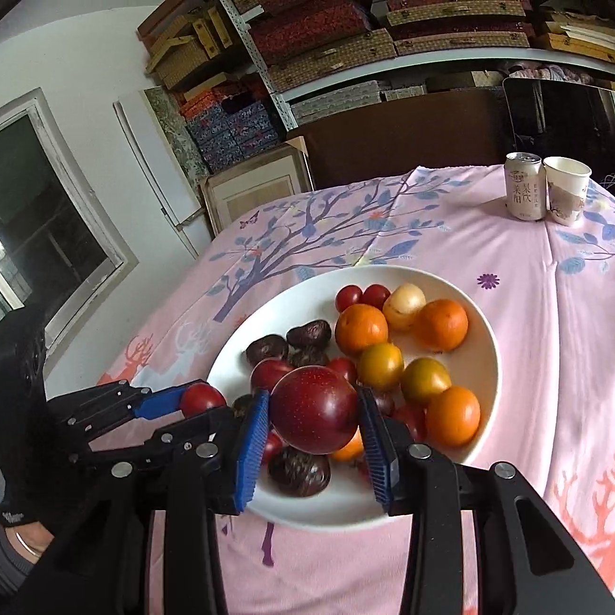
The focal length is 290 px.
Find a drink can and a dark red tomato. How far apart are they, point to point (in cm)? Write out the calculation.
Drink can: at (524, 169), depth ≈ 26.9 cm
Dark red tomato: at (350, 295), depth ≈ 28.7 cm
Offset in the image plane ≈ 29.7 cm
Depth offset = 28.7 - 26.9 = 1.8 cm
Total distance = √(offset in the image plane² + depth offset²) = √(29.7² + 1.8²) = 29.8 cm
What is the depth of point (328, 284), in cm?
31.9
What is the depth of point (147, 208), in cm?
121.6
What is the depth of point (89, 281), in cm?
107.5
